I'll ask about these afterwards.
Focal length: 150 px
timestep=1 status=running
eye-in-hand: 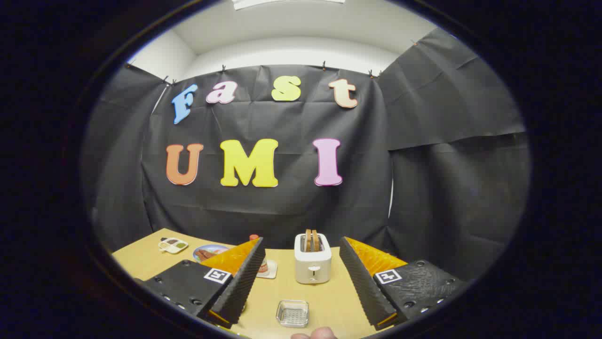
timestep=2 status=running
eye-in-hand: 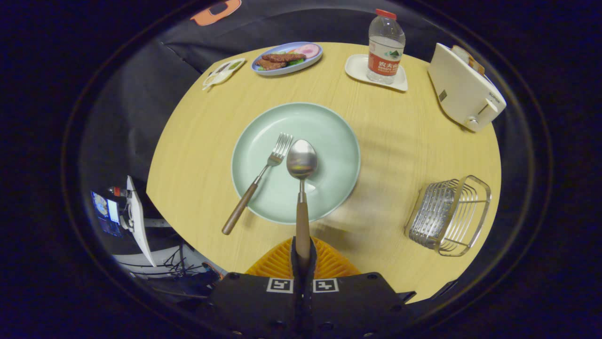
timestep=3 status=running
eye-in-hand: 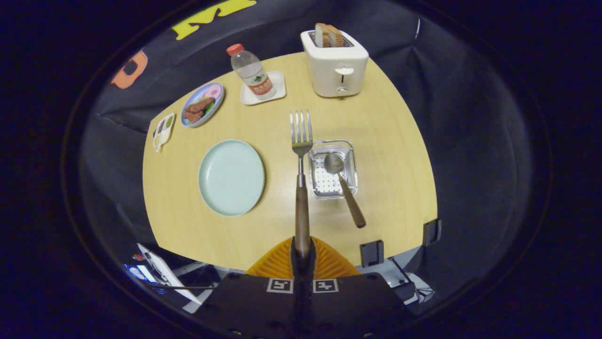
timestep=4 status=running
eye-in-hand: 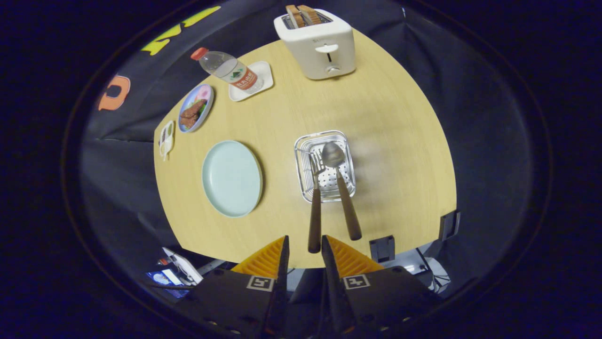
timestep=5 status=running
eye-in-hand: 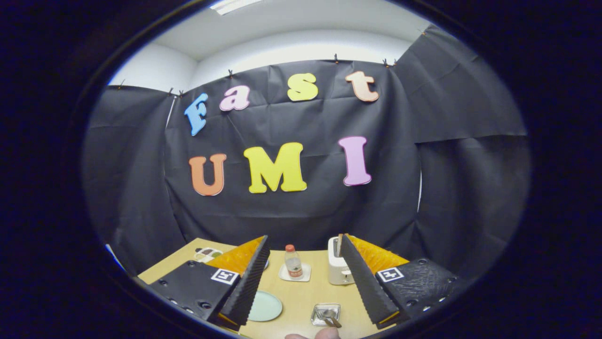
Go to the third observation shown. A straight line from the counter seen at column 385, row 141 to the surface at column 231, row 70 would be 75 cm long.
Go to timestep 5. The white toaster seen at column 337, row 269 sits 39 cm from the camera.
